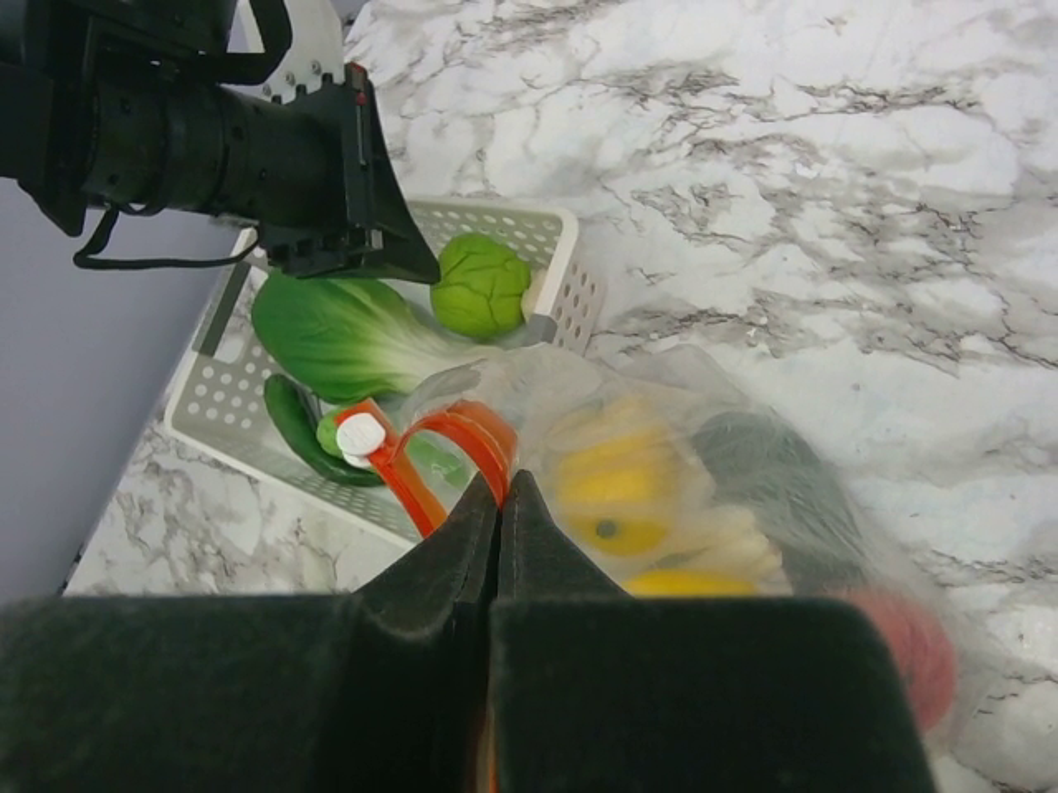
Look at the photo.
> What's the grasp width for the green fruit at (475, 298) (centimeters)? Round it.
5 cm
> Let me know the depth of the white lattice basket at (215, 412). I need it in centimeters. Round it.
49 cm
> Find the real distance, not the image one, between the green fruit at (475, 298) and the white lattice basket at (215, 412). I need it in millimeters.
232 mm
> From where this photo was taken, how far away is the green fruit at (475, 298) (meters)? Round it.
0.42 m
